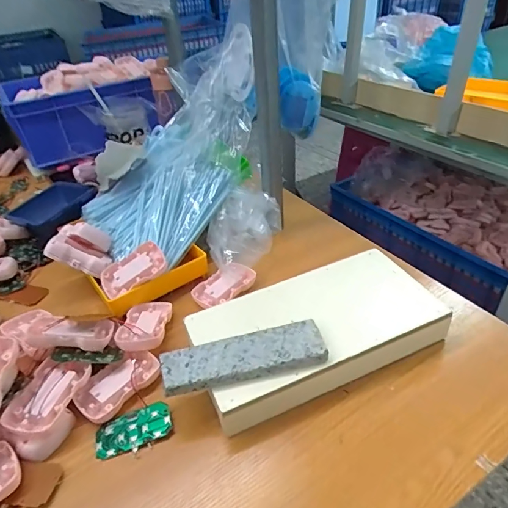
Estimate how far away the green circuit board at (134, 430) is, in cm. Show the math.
Endpoints: (95, 445), (172, 417)
True size ≈ 8.1 cm
Size in the image = √((172 - 95)² + (445 - 417)²) = 82 px
Focal length ≈ 400 px
Distance = focal length · true size / size in the image = 400 · 8.1 / 82 = 39.5 cm
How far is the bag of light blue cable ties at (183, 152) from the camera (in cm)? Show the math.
Endpoints: (246, 26), (92, 226)
True size ≈ 41.1 cm
Size in the image = √((246 - 92)² + (226 - 26)²) = 252 px
Distance = focal length · true size / size in the image = 400 · 41.1 / 252 = 65.2 cm
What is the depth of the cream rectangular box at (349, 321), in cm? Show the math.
Endpoints: (209, 395), (443, 302)
True size ≈ 28.7 cm
Size in the image = √((443 - 209)² + (395 - 302)²) = 252 px
Distance = focal length · true size / size in the image = 400 · 28.7 / 252 = 45.6 cm
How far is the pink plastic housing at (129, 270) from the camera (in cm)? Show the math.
Endpoints: (102, 288), (162, 252)
True size ≈ 9.6 cm
Size in the image = √((162 - 102)² + (288 - 252)²) = 70 px
Distance = focal length · true size / size in the image = 400 · 9.6 / 70 = 54.9 cm
